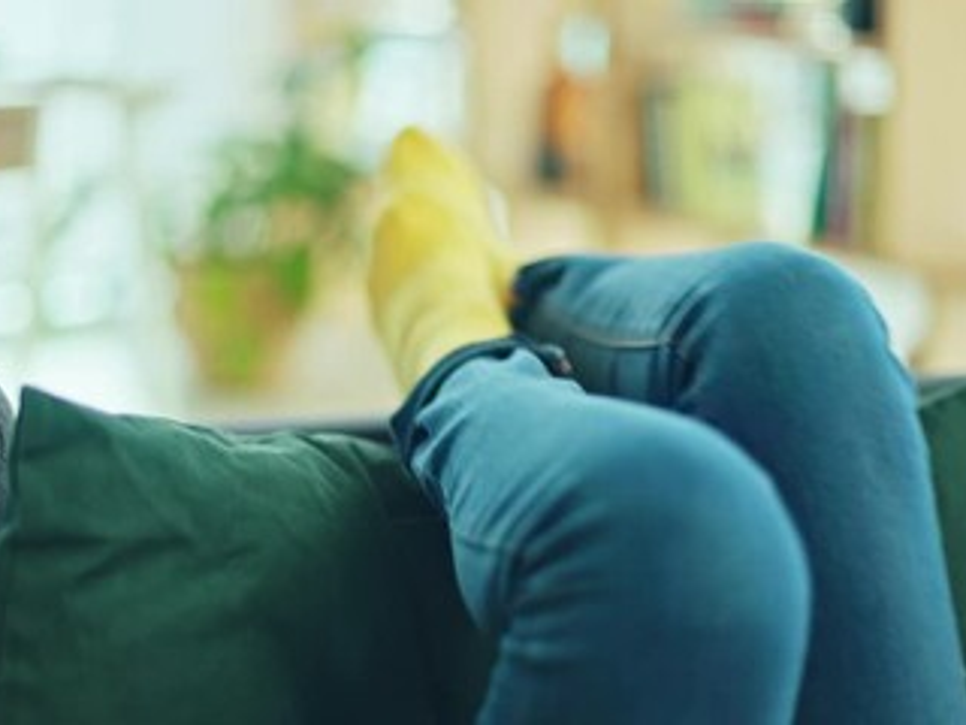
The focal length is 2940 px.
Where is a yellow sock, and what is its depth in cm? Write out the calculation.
Location: (430, 285)
Edges: (421, 191), (436, 360)
Size in the image = √((436 − 421)² + (360 − 191)²) = 170 px
True size ≈ 18.8 cm
Distance = focal length × true size ÷ size in the image = 2940 × 18.8 ÷ 170 = 325.1 cm
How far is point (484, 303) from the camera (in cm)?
315.7
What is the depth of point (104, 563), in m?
2.65
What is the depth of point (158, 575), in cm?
267.1
